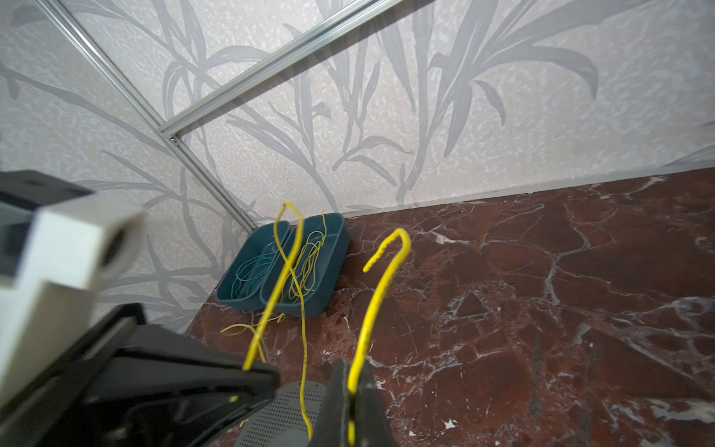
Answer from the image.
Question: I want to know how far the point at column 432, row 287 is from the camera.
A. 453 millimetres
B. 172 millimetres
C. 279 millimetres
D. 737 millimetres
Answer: A

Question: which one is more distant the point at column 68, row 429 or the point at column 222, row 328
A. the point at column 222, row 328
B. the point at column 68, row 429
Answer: A

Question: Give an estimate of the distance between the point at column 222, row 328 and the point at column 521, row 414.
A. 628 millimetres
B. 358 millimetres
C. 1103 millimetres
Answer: A

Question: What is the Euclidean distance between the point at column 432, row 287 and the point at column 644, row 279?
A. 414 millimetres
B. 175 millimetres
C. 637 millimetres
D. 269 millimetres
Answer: D

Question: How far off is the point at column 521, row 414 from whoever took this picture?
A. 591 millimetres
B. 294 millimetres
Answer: B

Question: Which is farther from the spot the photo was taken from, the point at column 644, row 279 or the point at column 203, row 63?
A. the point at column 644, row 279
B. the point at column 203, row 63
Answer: B

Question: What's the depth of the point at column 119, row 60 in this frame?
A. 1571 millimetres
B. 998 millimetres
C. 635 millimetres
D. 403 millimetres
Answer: C

